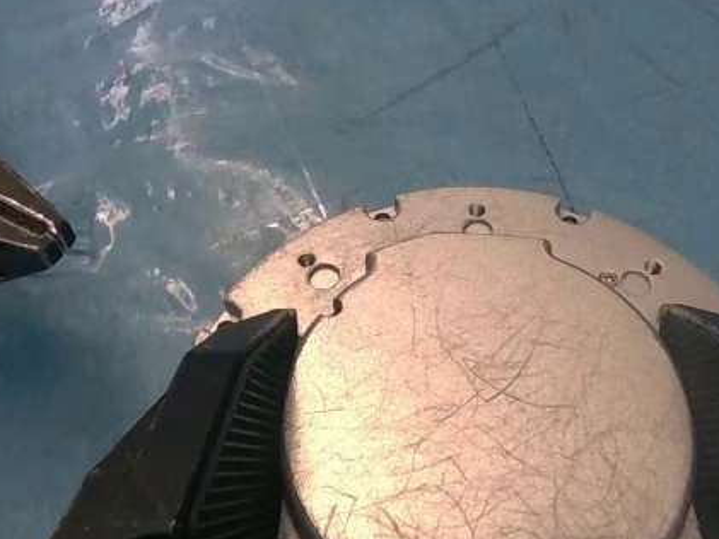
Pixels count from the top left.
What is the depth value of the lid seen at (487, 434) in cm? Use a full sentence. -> The lid seen at (487, 434) appears at a camera distance of 8.7 cm.
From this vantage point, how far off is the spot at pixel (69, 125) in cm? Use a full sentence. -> The range from the camera to the spot at pixel (69, 125) is 19.9 cm.
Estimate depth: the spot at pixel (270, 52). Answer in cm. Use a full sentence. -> In this image, the depth of the spot at pixel (270, 52) is roughly 21.2 cm.
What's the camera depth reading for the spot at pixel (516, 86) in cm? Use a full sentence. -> From the lens, the spot at pixel (516, 86) is about 19.5 cm away.
